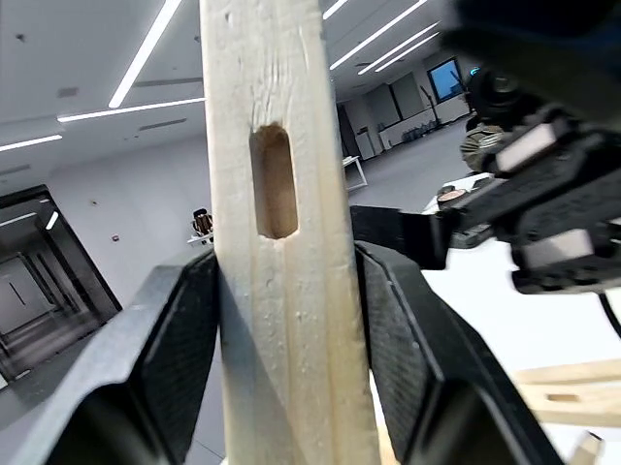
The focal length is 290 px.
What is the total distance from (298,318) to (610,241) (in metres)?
0.11

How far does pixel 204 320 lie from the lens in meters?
0.07

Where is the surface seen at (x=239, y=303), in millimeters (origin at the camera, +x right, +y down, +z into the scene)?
(-18, 17, 81)

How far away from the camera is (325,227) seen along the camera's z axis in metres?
0.08

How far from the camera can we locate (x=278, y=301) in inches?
3.15

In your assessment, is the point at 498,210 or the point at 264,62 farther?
the point at 498,210

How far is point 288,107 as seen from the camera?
87 millimetres

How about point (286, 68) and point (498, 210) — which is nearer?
point (286, 68)

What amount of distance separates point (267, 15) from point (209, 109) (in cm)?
3.5

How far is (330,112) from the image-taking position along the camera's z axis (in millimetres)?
86

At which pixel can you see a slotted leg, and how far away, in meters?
(282, 319), 0.079 meters

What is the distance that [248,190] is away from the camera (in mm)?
85

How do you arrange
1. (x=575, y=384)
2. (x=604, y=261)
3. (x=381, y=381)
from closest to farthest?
1. (x=381, y=381)
2. (x=604, y=261)
3. (x=575, y=384)

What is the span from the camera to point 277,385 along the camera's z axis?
3.07 inches

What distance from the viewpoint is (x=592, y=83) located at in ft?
0.21

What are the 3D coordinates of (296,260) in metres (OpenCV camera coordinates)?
(-0.003, 0.005, 0.081)

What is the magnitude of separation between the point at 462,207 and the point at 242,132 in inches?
4.50

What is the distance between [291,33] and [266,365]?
0.321 feet
